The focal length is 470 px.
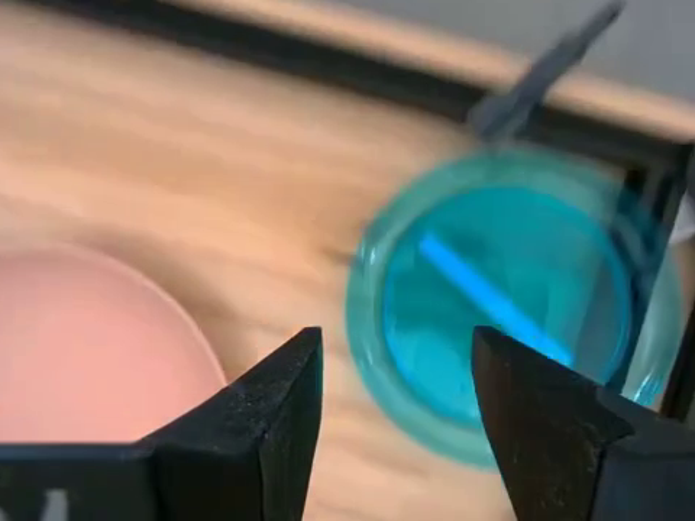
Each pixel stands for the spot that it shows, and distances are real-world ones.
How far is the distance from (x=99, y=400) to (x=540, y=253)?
25.5cm

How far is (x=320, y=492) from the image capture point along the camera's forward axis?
0.263 metres

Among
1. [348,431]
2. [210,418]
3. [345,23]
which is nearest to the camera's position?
[210,418]

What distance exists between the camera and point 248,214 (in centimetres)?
25.5

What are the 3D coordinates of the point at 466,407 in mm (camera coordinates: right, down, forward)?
(65, 80, 256)

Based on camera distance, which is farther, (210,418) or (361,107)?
(361,107)

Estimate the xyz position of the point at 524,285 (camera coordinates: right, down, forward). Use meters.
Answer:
(0.095, 0.014, 0.250)

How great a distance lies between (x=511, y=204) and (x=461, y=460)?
143mm

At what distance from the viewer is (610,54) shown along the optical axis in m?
0.232

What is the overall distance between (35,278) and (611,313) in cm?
31.2

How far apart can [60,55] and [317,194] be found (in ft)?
0.509

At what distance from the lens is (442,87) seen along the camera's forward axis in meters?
0.239

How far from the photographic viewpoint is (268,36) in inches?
9.44

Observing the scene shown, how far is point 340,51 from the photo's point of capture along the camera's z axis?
24.0 cm

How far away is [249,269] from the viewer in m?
0.257

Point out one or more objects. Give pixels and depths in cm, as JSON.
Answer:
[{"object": "blue plate", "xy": [514, 295], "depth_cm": 25.1}]

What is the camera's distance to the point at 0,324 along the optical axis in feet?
0.861
